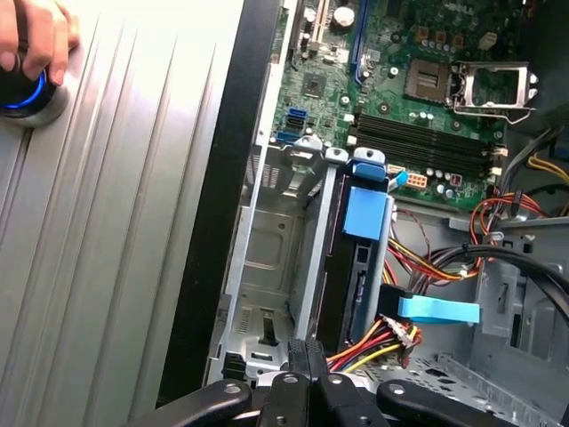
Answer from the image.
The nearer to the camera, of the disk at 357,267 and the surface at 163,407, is the surface at 163,407.
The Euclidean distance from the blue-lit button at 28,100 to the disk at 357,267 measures 32.3 cm.
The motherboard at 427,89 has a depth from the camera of 34.4 cm.
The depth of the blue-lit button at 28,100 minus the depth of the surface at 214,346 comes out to 14.2 cm.
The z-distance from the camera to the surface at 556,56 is 31.1 cm.
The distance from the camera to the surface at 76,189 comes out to 33.7 cm.
